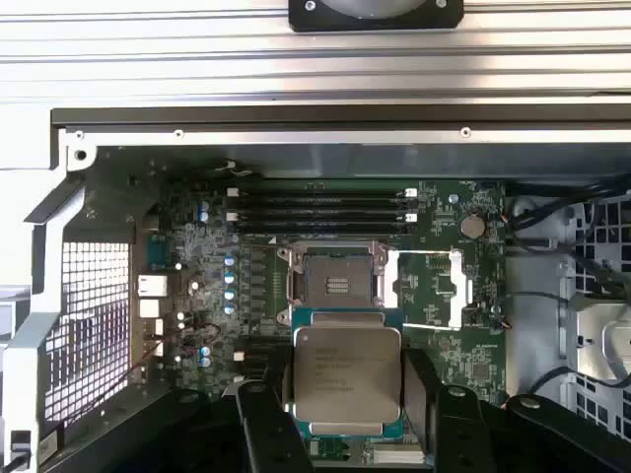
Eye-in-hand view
The surface at [24, 304] lies at roughly 13 inches from the camera.
The vector from the surface at [526, 253] to the surface at [67, 217] has a length of 14 inches.
The surface at [74, 211] has a depth from the camera of 8 inches.
In the real scene, the surface at [593, 178] and the surface at [414, 448] are separated by 11 inches, point to point.
Between the surface at [558, 441] and the surface at [526, 253], the one more in the foreground is the surface at [558, 441].
Between the surface at [593, 178] and the surface at [67, 217], the object deeper in the scene is the surface at [593, 178].
The distance between the lens and the surface at [414, 448] is 13 inches.
The real-world distance between the surface at [558, 441] and the surface at [74, 211] is approximately 9 inches.
